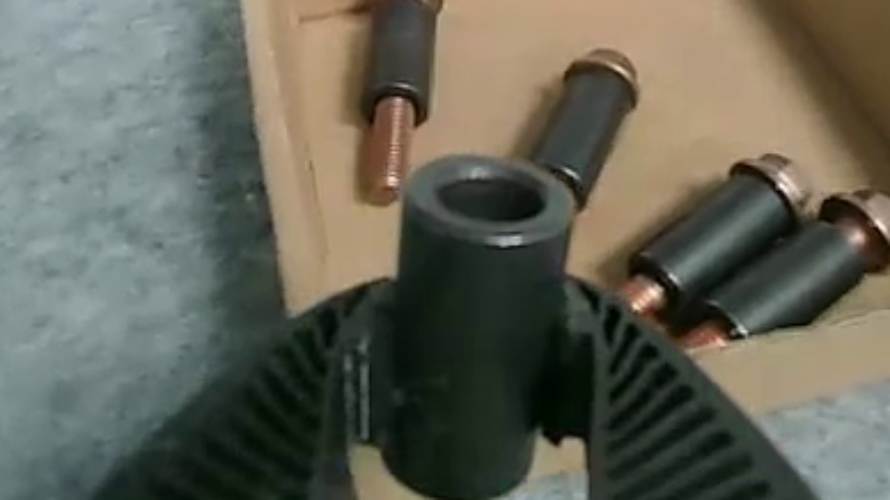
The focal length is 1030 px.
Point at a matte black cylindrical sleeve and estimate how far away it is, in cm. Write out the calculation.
Location: (478, 370)
Endpoints: (394, 321), (554, 338)
Span in the image = √((554 - 394)² + (338 - 321)²) = 161 px
Real span ≈ 1.8 cm
Distance from the camera = focal length · real span / span in the image = 1030 · 1.8 / 161 = 11.5 cm
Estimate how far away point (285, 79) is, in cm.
23.8
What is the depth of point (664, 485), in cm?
9.1
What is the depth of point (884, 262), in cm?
22.1
